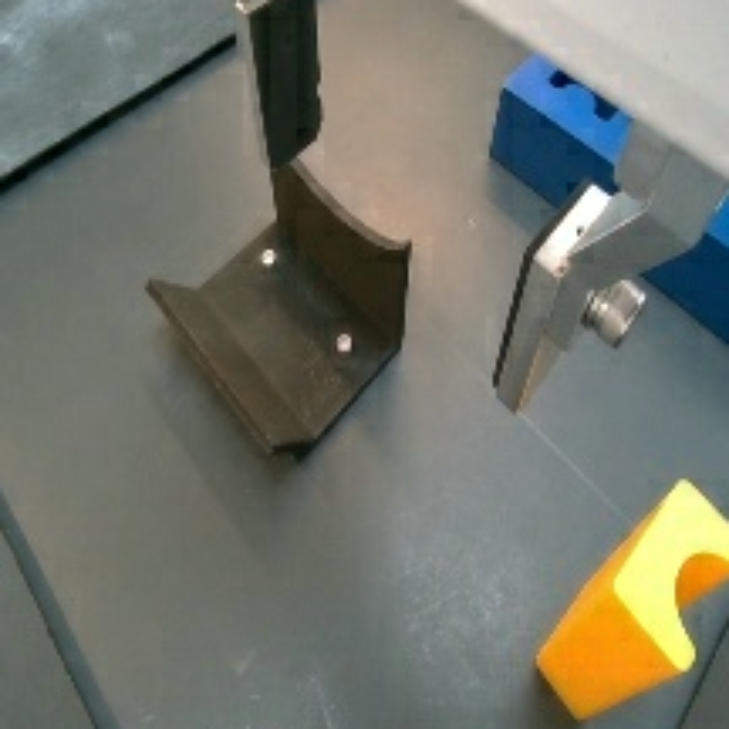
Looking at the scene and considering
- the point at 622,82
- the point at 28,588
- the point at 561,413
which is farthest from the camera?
the point at 561,413

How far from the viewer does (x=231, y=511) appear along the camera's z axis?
0.30 metres

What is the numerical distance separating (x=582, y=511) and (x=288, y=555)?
16.6 centimetres

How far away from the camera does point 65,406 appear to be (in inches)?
12.83

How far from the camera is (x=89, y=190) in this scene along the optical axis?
40.4cm

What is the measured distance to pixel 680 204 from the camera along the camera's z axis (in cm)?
8.6

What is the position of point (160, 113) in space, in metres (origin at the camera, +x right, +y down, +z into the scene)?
(-0.174, -0.161, 0.442)

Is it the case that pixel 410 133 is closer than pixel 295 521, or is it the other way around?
pixel 295 521

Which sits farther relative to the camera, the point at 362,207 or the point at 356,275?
the point at 362,207

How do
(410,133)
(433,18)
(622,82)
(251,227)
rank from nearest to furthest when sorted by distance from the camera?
(622,82), (251,227), (410,133), (433,18)

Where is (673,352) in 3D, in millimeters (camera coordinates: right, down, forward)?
(204, -6, 343)

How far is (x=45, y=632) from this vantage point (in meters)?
0.26

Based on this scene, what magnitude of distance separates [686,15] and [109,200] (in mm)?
417

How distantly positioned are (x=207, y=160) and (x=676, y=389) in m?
0.36

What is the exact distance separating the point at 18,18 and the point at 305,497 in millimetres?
360

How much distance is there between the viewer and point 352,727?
0.836ft

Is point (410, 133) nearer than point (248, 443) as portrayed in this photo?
No

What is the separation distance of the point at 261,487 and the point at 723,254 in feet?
0.99

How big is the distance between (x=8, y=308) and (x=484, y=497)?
12.88 inches

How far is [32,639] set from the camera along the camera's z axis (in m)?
0.26

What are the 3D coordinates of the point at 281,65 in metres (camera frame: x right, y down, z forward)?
(-0.024, -0.065, 0.150)

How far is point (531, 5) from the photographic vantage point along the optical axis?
73 millimetres

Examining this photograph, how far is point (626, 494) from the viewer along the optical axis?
0.995ft
